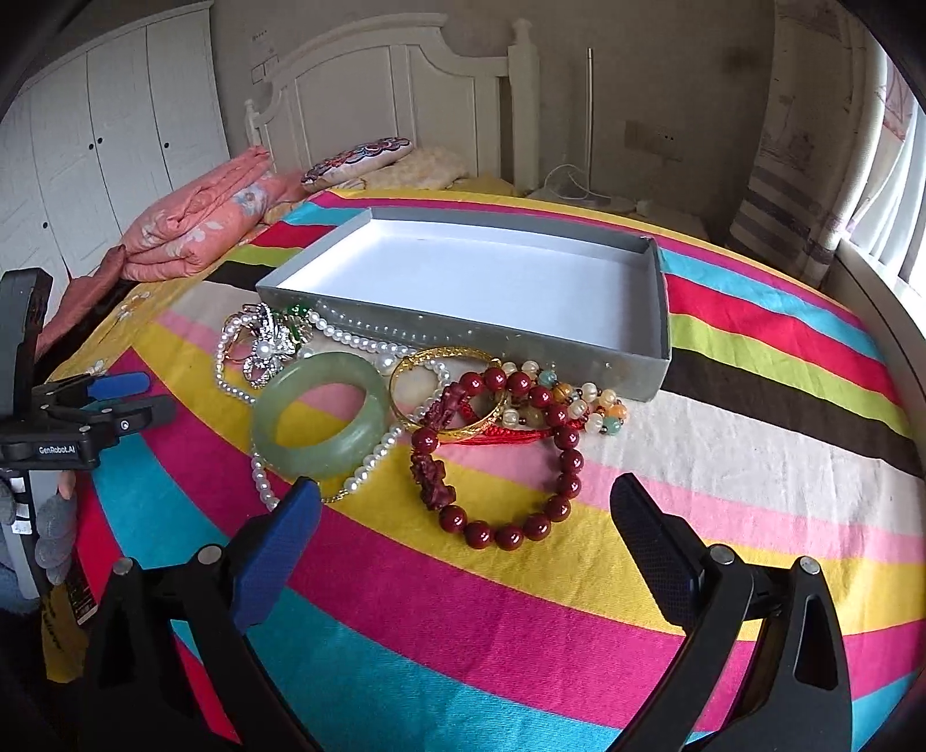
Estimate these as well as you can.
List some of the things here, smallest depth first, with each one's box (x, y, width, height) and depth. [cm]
red bead bracelet: [410, 367, 174, 184]; 14.0 cm
green jade bangle: [252, 352, 137, 127]; 15.4 cm
gold bangle: [388, 346, 118, 97]; 16.0 cm
silver brooch: [242, 303, 70, 85]; 20.7 cm
gray cardboard box: [257, 207, 414, 194]; 24.4 cm
pink folded blanket: [122, 172, 180, 110]; 76.9 cm
patterned pillow: [302, 137, 112, 57]; 85.1 cm

